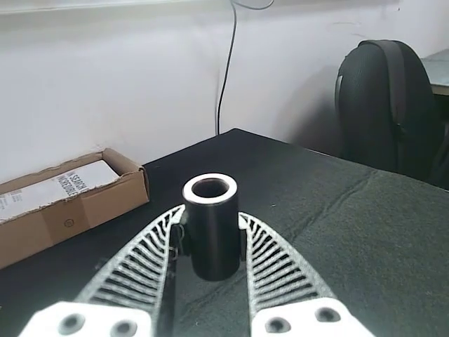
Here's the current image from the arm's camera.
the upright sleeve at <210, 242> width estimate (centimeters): 2
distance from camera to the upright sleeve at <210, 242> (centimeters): 12
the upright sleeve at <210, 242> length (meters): 0.04
